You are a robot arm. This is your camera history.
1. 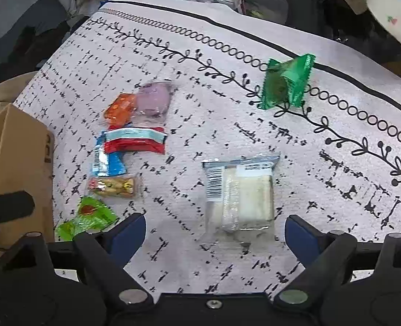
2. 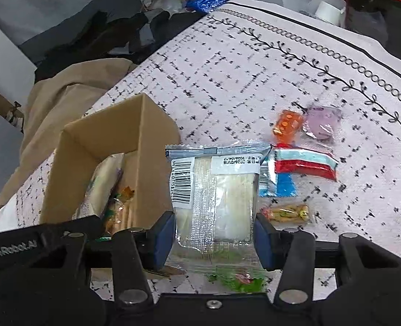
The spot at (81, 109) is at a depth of 27 inches.
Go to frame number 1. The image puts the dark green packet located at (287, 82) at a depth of 9 inches.
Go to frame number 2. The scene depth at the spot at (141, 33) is 50 inches.
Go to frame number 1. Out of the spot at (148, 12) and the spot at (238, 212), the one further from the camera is the spot at (148, 12).
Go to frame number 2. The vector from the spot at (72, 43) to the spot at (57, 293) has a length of 69 inches.
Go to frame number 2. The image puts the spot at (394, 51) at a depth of 23 inches.
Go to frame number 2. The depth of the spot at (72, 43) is 56 inches.
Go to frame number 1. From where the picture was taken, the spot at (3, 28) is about 53 inches away.
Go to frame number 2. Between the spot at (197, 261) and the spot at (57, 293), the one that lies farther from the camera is the spot at (197, 261).
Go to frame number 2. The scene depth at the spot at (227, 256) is 5 inches.
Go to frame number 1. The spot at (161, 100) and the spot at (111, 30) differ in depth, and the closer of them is the spot at (161, 100).
